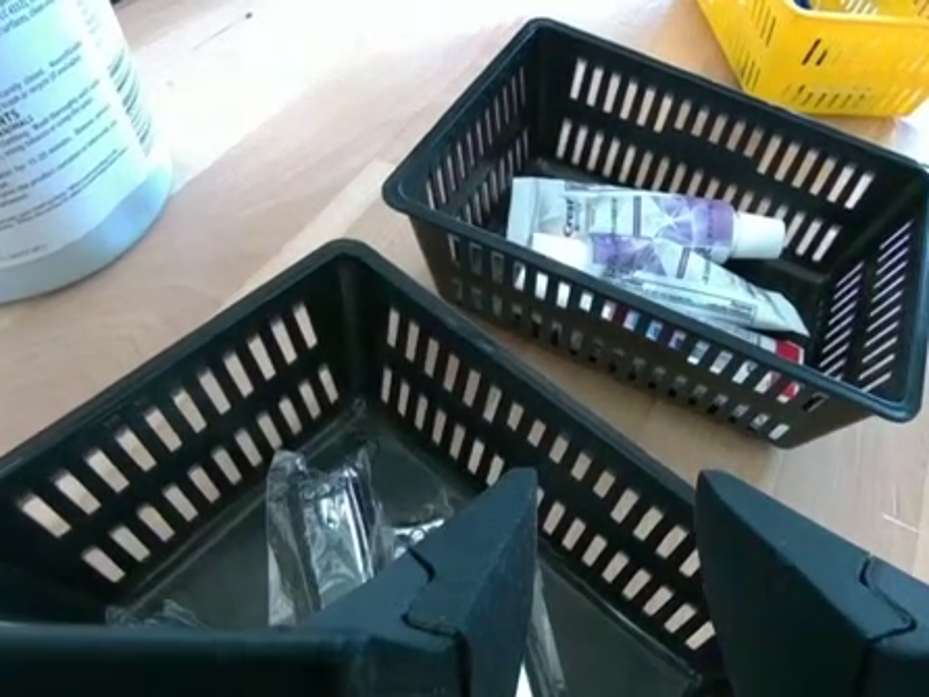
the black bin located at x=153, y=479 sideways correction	Left by 103 mm
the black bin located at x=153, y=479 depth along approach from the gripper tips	41 mm
